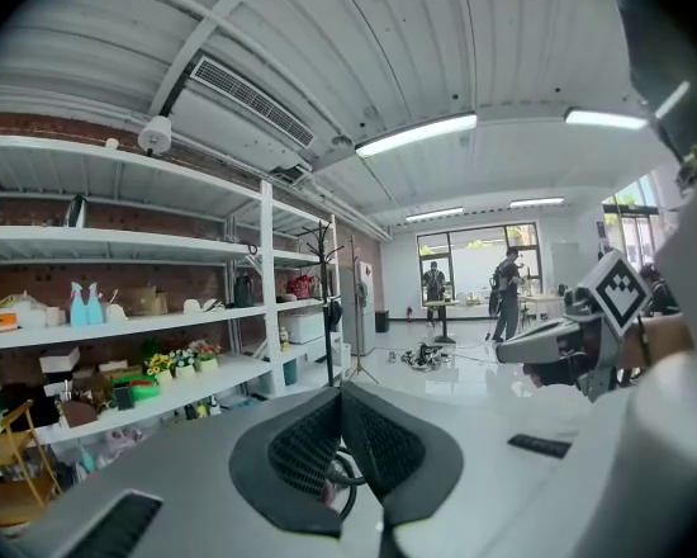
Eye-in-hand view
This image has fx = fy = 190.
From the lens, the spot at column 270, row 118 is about 1.29 m away.
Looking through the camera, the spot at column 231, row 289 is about 1.58 m away.
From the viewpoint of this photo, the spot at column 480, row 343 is 2.98 m away.
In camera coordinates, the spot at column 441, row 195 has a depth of 3.40 m.
